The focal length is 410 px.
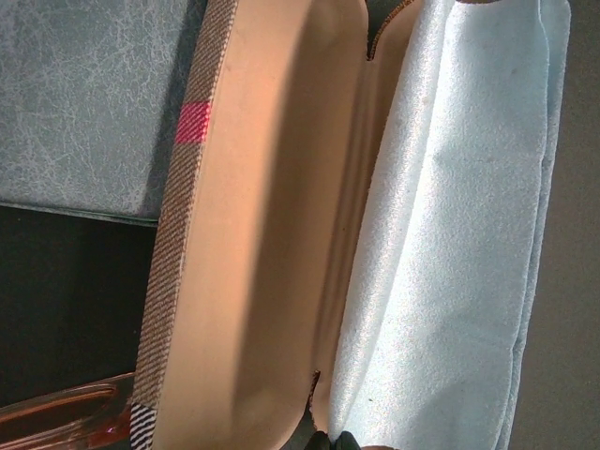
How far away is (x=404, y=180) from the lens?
4.26 inches

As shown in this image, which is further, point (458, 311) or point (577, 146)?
point (577, 146)

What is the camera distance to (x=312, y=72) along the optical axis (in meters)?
0.131

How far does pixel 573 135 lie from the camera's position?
0.165m

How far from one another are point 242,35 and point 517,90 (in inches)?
3.06

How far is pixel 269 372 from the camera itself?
0.129 meters

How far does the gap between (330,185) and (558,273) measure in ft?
0.354

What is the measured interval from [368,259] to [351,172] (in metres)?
0.041

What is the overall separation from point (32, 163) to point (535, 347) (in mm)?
183

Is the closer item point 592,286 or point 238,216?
point 238,216

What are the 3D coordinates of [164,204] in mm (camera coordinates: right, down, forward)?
(-30, -5, 95)

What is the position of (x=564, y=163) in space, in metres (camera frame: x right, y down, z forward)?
(0.112, -0.026, 0.164)

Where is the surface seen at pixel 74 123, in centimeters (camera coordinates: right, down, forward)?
(-5.3, -2.4, 10.1)

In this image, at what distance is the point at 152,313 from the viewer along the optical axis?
92 millimetres

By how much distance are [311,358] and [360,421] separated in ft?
0.099

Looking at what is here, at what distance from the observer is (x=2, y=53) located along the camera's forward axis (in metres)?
0.099

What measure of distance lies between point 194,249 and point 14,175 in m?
0.046

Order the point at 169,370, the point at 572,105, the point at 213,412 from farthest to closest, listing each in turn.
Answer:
the point at 572,105 > the point at 213,412 > the point at 169,370

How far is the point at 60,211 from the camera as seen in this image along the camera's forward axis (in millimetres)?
108

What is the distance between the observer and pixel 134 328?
13.6cm

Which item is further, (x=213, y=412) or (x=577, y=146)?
(x=577, y=146)

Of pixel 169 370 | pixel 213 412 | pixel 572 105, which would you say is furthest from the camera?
pixel 572 105

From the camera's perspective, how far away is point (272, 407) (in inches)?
5.04
